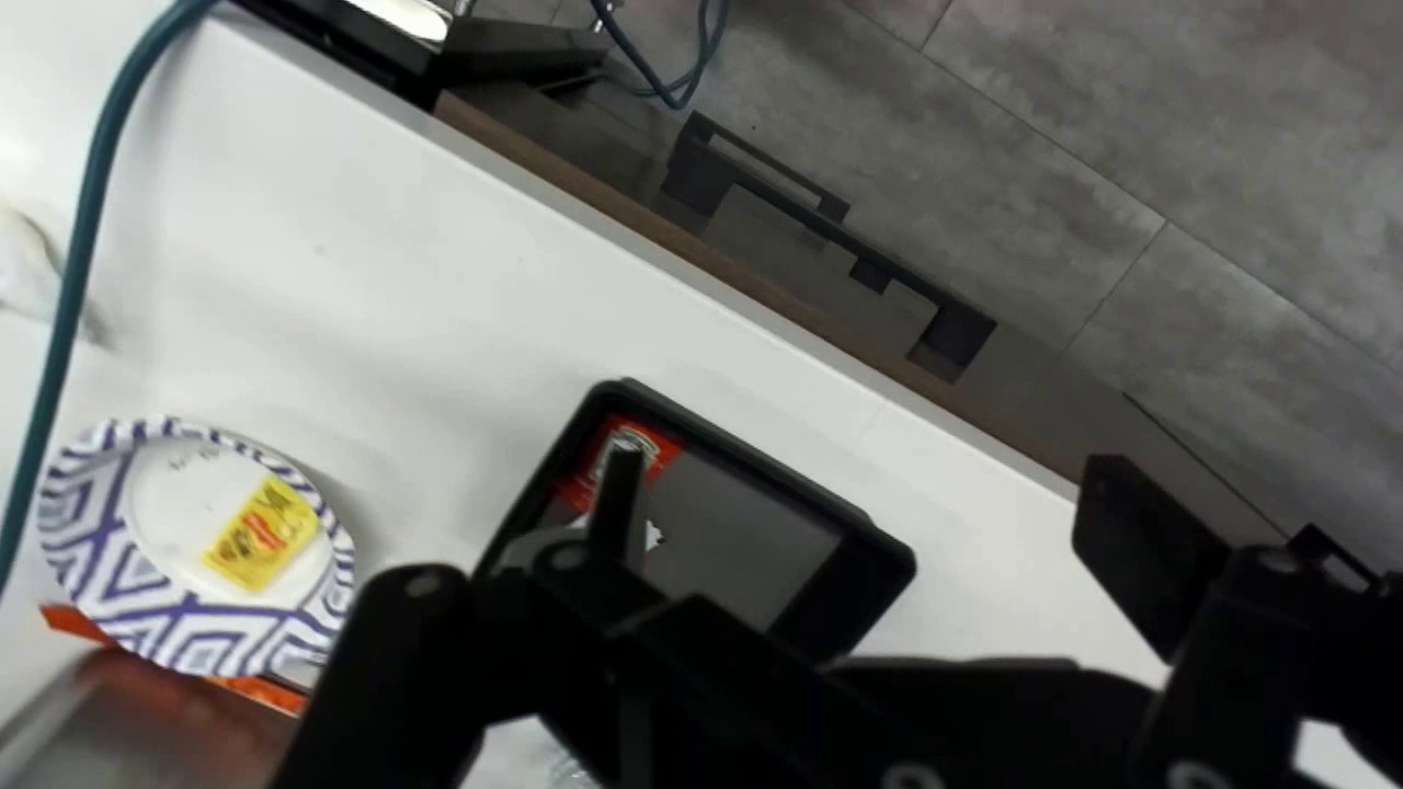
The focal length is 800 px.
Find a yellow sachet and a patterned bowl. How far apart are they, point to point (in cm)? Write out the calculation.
Yellow sachet: at (270, 529), depth: about 41.0 cm
Patterned bowl: at (148, 483), depth: about 40.6 cm
Gap across the image: about 6.3 cm
Depth gap = 41.0 - 40.6 = 0.4 cm
Total distance = sqrt(gap across the image^2 + depth gap^2) = sqrt(6.3^2 + 0.4^2) = 6.3 cm
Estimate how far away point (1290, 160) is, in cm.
116.0
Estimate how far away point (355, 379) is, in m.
0.386
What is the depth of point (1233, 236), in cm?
120.8
